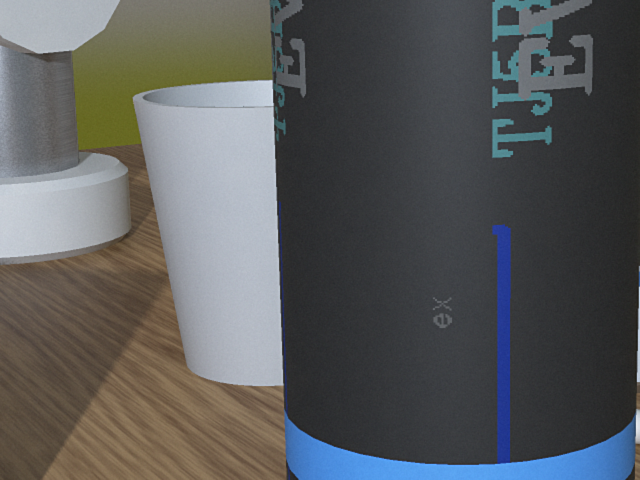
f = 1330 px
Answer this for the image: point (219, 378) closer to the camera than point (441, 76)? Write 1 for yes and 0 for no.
0
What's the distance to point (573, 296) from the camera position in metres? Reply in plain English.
Estimated at 0.177 metres.
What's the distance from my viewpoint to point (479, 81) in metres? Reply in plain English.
Around 0.167 metres.
